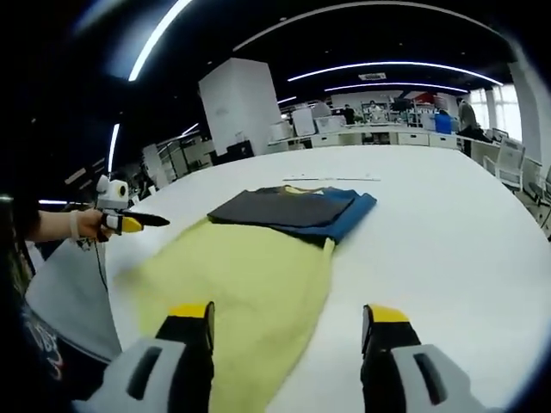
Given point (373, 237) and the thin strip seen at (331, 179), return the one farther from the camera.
thin strip seen at (331, 179)
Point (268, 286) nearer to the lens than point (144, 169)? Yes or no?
Yes.
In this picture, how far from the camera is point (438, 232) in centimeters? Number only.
18.9
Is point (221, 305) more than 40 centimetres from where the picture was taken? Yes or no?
No.
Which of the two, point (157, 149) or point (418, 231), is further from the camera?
point (157, 149)
